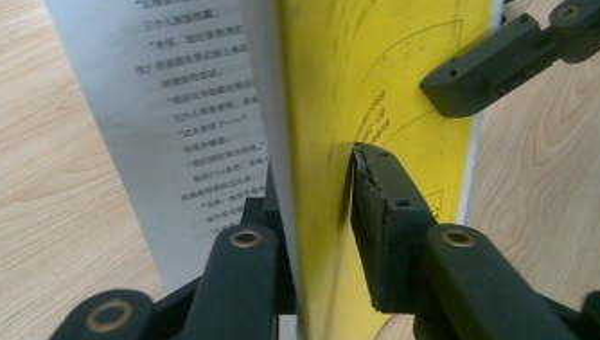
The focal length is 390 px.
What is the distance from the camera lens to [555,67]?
0.381 meters

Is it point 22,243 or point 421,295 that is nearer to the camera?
point 421,295

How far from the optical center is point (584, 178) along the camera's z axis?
302mm

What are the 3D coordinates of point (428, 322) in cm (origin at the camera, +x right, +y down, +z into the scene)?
(2.3, 2.7, 7.1)

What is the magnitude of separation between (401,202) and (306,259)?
22 mm

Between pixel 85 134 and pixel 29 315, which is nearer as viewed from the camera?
pixel 29 315

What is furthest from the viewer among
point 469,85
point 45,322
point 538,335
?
point 45,322

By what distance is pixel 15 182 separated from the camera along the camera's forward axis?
0.755 ft

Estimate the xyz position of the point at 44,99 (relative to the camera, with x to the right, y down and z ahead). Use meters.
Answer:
(-0.181, -0.050, 0.268)

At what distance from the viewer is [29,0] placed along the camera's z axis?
32.6cm

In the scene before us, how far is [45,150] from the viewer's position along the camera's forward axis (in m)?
0.246

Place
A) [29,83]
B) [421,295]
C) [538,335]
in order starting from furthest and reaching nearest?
[29,83] > [421,295] > [538,335]

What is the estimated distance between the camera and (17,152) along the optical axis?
24.2 centimetres

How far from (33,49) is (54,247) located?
0.175 m

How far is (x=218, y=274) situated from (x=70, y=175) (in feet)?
0.710

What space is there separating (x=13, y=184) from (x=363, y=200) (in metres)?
0.235

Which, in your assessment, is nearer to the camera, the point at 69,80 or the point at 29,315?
the point at 29,315

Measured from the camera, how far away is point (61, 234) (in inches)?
8.56

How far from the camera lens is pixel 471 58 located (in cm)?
12.3

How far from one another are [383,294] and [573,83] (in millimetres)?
393

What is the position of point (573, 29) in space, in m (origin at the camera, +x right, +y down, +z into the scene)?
(0.082, -0.042, 0.116)

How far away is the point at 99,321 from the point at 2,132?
10.17 inches

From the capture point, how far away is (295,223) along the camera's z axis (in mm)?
76
